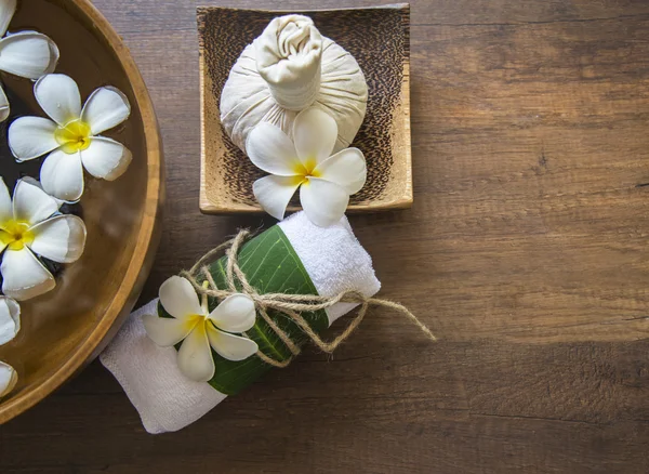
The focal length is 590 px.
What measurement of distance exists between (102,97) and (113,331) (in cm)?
19

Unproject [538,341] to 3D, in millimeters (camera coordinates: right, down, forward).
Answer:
(232, 113, 644)

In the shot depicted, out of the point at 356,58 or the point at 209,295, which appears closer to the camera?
the point at 209,295

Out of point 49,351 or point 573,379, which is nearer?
point 49,351

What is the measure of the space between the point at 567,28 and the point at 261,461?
0.59m

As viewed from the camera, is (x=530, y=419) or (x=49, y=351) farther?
(x=530, y=419)

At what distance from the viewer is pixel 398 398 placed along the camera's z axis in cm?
63

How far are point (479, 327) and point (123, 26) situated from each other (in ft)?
1.69

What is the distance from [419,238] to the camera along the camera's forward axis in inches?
25.6

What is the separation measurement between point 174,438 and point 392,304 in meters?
0.27

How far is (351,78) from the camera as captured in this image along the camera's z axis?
1.92 ft

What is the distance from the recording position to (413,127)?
664 millimetres

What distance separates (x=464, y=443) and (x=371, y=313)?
0.17 meters

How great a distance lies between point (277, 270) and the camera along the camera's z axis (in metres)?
0.54

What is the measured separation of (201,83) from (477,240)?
0.34 meters

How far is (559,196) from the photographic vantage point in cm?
66

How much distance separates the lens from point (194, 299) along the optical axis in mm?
525

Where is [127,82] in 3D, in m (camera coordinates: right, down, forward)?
(-0.16, -0.12, 0.48)

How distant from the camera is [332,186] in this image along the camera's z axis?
54cm

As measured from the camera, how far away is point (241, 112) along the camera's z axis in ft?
1.91

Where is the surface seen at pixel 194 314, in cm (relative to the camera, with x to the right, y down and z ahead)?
(-12, 7, 53)
